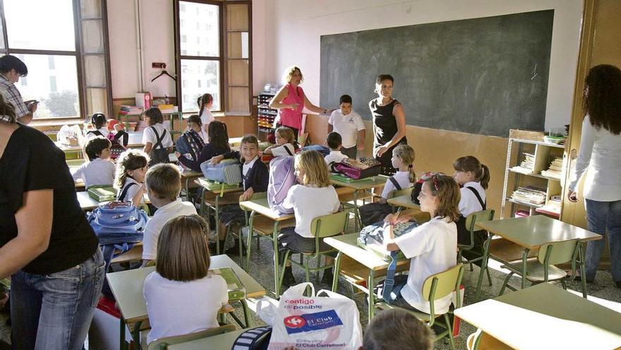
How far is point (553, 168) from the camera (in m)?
4.738
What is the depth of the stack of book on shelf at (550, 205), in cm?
473.8
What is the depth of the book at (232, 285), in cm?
225.6
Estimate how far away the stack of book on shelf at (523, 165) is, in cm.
501.2
